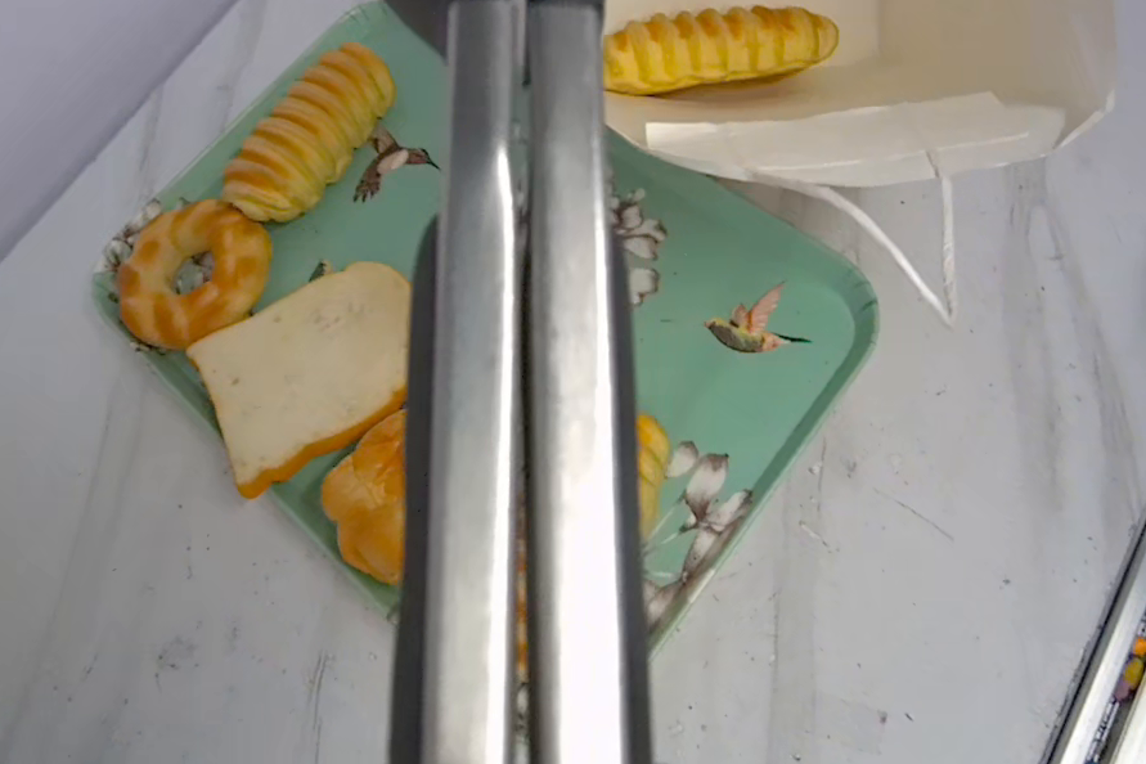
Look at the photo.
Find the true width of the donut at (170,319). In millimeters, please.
105 mm
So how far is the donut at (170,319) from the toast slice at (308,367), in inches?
4 in
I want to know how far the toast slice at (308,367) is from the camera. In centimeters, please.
53 cm
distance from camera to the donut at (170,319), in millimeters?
557 mm
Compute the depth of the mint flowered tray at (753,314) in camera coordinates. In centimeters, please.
51 cm
